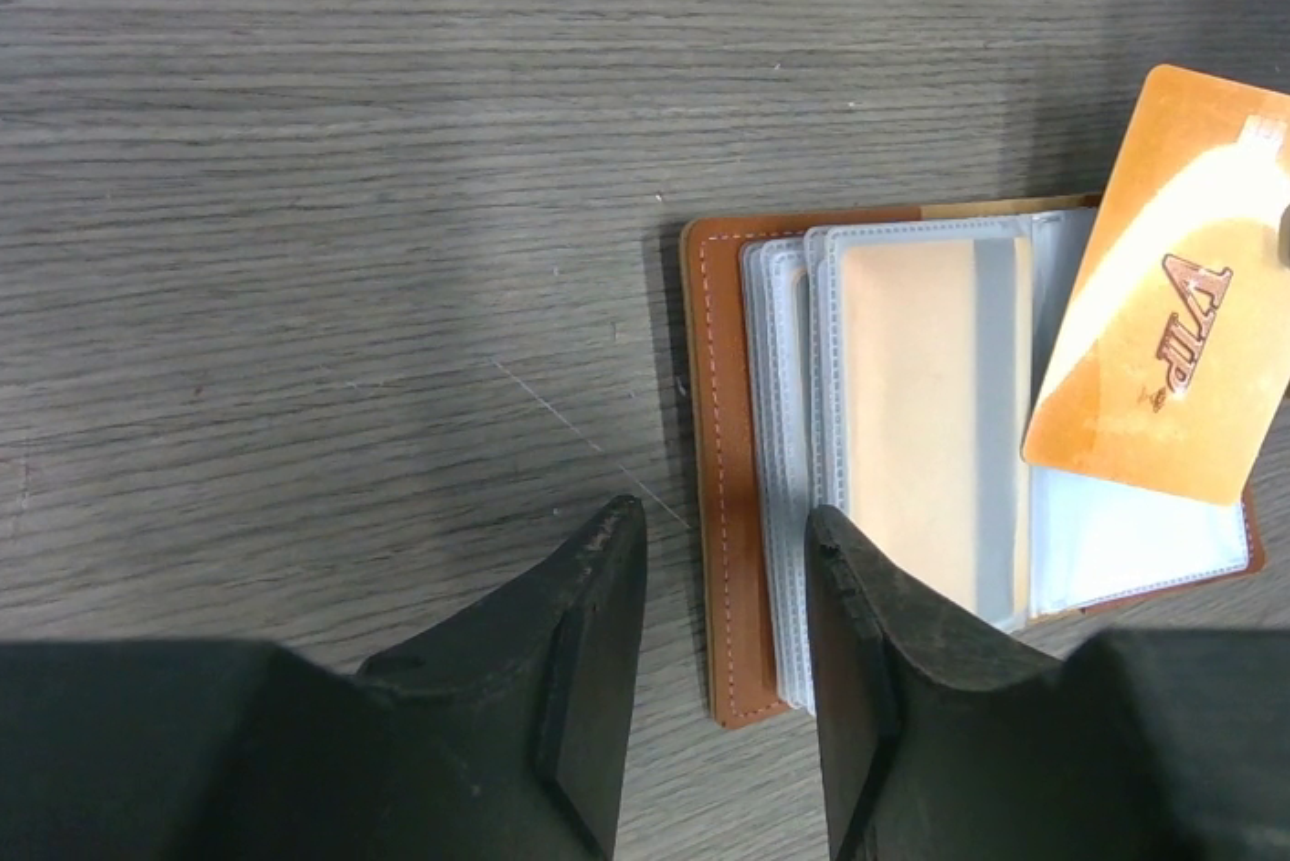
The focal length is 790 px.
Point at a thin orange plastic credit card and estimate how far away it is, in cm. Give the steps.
Pixel: (1194, 304)
Endpoints: (1135, 483), (1270, 91)
Size in pixels = sqrt((1270 - 1135)**2 + (483 - 91)**2) = 415 px
Real size ~ 8.4 cm
Depth = focal length * real size / size in pixels = 790 * 8.4 / 415 = 16.0 cm
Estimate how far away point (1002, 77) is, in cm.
17.4
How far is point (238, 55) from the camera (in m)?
0.115
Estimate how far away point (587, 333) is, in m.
0.143
